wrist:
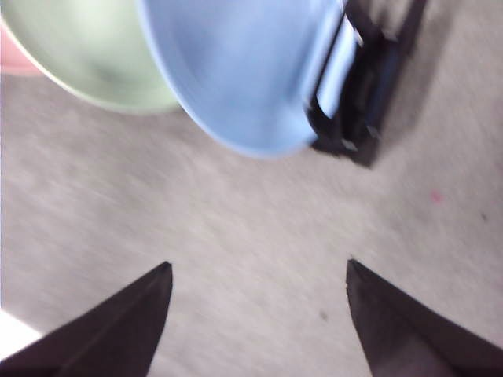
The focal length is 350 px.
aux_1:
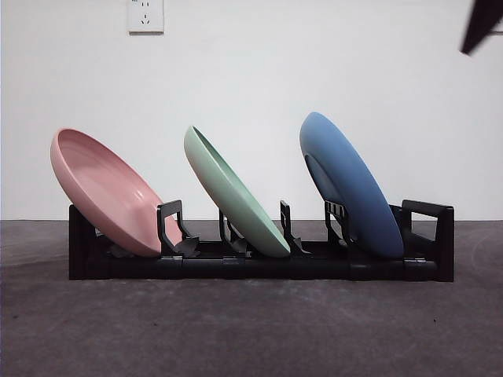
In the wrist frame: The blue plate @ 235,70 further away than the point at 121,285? no
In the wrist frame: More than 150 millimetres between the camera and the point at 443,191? yes
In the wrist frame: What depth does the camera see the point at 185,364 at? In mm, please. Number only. 315
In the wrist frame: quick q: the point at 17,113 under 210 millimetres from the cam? no
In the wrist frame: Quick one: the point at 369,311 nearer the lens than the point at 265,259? yes
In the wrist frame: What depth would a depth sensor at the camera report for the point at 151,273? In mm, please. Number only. 110
